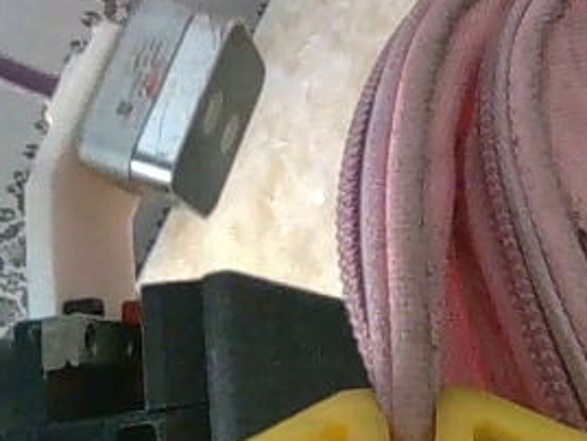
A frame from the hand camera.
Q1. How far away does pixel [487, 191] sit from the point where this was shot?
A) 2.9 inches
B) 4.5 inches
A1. B

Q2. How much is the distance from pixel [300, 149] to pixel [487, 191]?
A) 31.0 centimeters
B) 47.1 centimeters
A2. B

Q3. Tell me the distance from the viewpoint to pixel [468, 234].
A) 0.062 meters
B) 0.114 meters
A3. B

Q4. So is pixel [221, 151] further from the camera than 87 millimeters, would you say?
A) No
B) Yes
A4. B

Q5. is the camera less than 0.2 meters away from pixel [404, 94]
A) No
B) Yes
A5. B

